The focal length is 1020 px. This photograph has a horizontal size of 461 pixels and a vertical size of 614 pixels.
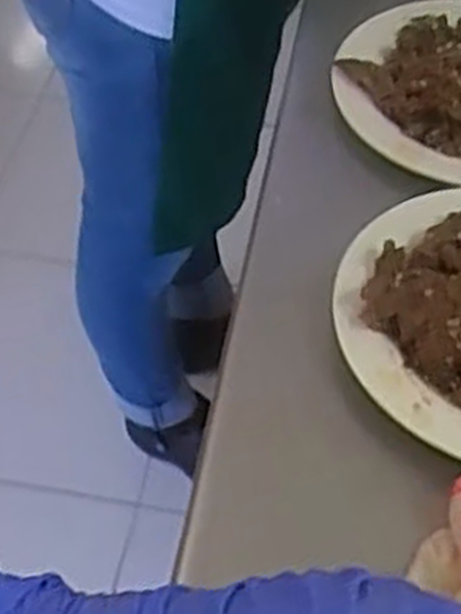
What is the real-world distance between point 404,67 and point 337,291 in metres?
0.15

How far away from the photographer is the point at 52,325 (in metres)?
1.68

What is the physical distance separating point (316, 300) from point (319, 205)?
0.217ft

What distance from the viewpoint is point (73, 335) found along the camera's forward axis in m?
1.67

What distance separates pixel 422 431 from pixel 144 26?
48.7 cm

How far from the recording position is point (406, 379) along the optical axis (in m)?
0.41

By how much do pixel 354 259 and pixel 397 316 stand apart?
0.04m

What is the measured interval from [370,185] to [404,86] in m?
0.06

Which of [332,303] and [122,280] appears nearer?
[332,303]

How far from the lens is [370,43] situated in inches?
21.49

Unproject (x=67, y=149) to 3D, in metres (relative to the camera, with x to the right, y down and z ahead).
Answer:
(-0.304, -0.293, 1.867)

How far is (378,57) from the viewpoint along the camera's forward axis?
539 mm

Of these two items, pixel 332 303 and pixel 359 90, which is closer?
pixel 332 303

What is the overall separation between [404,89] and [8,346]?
1.29 m

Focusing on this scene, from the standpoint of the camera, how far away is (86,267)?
1103 millimetres

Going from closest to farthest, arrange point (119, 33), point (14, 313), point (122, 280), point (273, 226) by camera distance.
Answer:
point (273, 226), point (119, 33), point (122, 280), point (14, 313)

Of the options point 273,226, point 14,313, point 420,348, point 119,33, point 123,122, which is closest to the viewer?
point 420,348

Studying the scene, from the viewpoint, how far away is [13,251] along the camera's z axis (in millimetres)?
1743

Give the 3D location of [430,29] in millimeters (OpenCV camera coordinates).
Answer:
(111, -154, 551)

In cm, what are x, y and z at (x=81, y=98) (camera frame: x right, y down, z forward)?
(-13.2, -18.4, 88.2)

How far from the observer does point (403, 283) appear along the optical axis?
1.398 ft

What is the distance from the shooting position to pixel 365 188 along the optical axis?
0.48 meters

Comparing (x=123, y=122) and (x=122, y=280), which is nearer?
(x=123, y=122)
